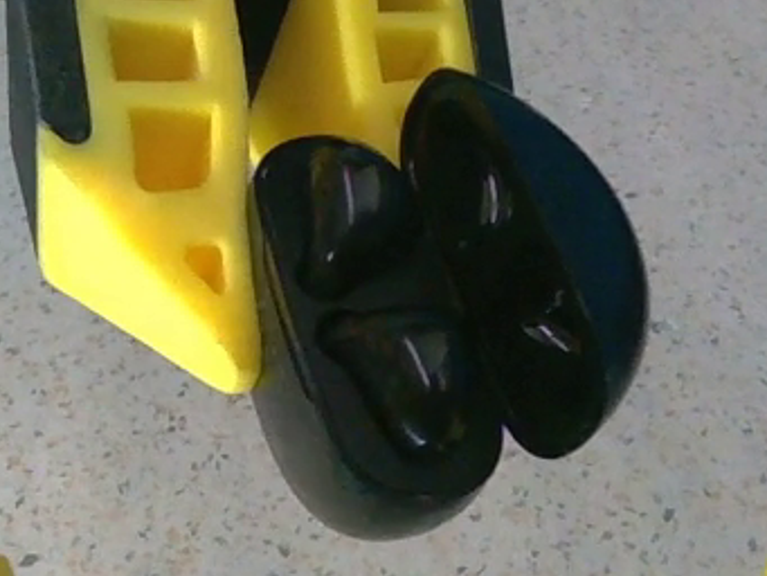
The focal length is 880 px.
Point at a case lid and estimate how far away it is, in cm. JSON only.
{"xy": [531, 228], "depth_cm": 9.3}
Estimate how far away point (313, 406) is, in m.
0.095
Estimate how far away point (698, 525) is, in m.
0.273
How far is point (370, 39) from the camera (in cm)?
11.9
